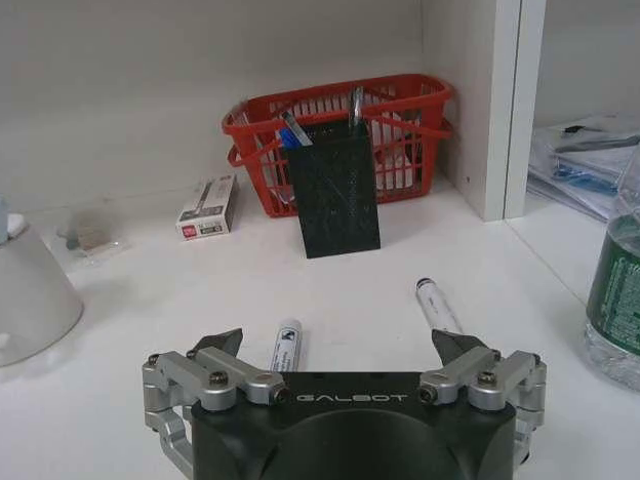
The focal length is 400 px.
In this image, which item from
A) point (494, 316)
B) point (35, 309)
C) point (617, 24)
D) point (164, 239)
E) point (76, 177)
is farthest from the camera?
point (76, 177)

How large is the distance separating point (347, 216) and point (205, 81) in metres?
0.322

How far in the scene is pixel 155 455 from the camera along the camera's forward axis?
8.69 inches

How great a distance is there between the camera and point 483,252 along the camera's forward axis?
347mm

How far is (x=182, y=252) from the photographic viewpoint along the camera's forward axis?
432 mm

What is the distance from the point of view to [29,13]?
502 mm

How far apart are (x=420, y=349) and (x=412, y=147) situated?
0.236m

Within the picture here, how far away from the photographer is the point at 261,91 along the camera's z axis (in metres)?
0.552

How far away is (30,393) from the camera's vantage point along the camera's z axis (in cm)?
27.8

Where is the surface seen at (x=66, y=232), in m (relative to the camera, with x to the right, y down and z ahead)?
(-0.312, -0.010, 0.489)

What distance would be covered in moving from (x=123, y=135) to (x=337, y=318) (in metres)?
0.457

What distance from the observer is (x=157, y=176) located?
608mm

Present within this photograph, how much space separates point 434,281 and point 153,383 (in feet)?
0.687

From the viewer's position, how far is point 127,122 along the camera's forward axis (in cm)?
56.8

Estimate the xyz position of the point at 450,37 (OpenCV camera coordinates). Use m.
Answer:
(0.135, -0.210, 0.416)

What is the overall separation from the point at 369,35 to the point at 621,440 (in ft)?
1.627

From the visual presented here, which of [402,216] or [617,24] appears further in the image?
[617,24]

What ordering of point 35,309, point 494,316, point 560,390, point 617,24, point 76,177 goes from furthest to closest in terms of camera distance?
point 76,177
point 617,24
point 35,309
point 494,316
point 560,390

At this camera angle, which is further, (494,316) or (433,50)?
(433,50)

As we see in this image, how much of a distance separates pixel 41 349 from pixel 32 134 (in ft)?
1.322

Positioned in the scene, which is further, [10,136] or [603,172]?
[10,136]

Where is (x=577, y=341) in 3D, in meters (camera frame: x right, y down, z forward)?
(0.160, 0.063, 0.247)

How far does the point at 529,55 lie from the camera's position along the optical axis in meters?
0.322
